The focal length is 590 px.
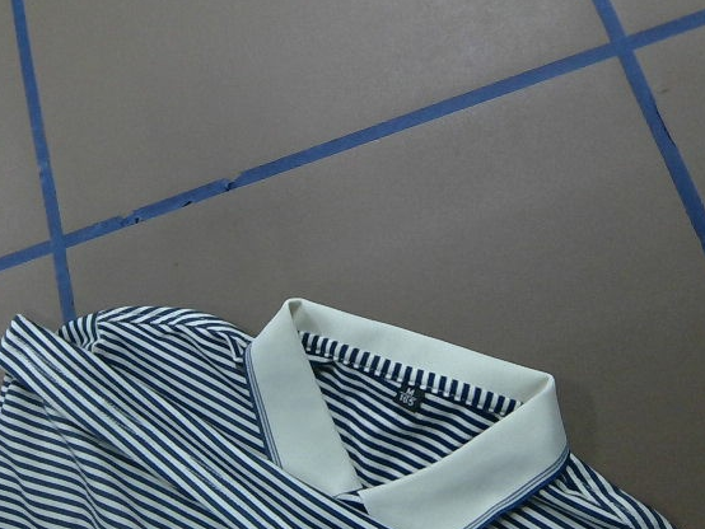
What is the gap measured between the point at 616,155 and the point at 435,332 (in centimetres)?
15.2

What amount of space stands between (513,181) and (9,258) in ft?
1.13

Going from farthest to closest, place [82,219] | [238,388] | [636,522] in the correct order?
[82,219]
[238,388]
[636,522]

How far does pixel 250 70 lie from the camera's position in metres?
0.41

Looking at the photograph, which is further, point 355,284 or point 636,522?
point 355,284

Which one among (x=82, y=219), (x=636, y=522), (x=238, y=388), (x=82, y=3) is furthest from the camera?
(x=82, y=3)

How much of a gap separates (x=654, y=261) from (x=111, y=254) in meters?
0.34

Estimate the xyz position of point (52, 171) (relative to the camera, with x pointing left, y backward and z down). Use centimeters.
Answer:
(21.2, -42.4, -6.6)

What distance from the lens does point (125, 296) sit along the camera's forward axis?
391 millimetres

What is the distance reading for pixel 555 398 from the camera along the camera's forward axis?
0.32m

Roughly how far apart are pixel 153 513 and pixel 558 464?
0.24m

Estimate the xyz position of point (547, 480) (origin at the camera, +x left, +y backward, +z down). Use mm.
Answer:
(-105, -312, 116)

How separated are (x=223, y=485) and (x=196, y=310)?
108 mm

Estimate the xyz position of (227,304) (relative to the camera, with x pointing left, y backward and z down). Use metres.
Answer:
(0.080, -0.377, 0.026)

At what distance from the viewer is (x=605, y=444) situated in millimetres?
318

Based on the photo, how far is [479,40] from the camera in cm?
38.3

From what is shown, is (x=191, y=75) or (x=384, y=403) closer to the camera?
(x=384, y=403)

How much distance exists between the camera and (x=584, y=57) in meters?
0.37

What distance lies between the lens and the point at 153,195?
404 millimetres

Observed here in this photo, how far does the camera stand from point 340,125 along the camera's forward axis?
38.9 centimetres

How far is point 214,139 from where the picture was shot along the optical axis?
40.4 cm

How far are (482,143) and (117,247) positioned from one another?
0.25 meters
